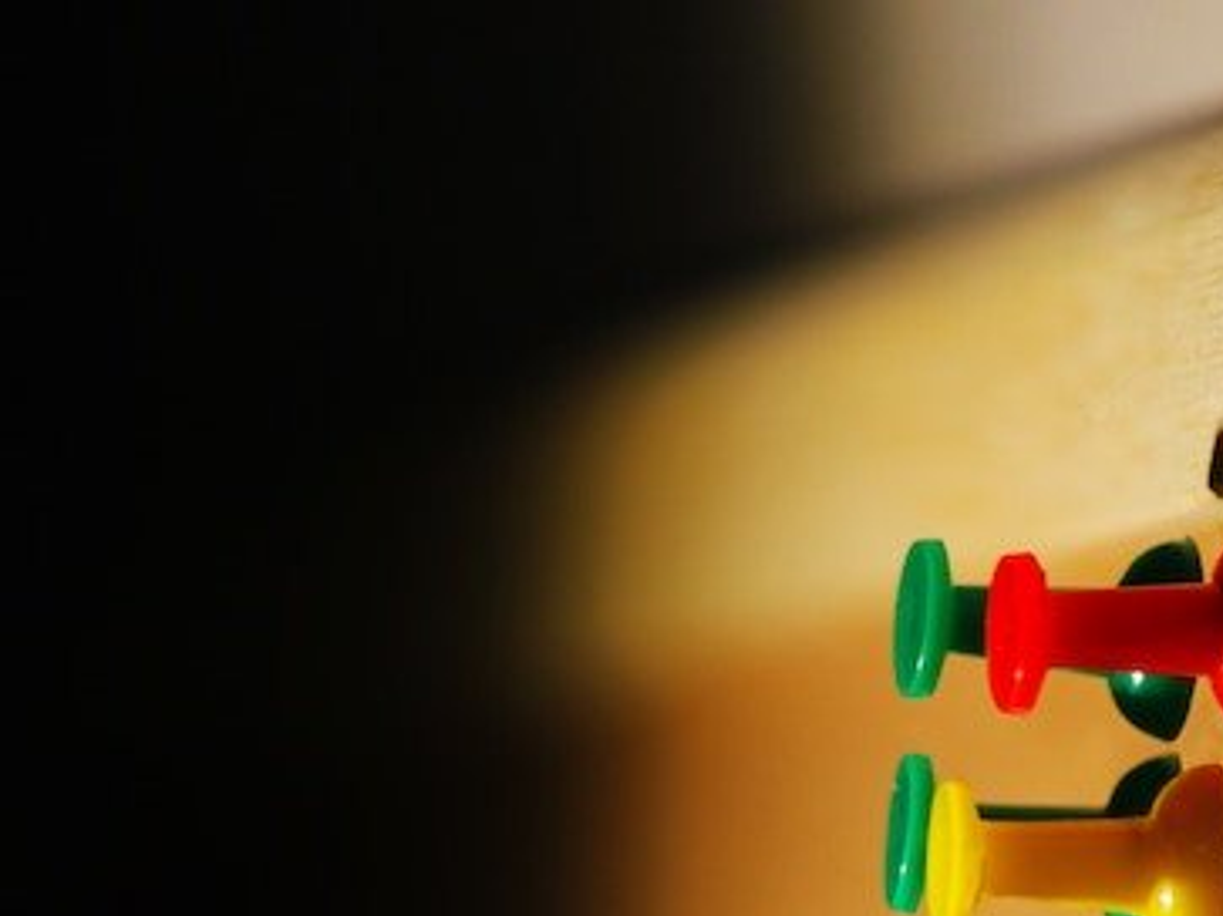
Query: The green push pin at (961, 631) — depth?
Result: 5.5 in
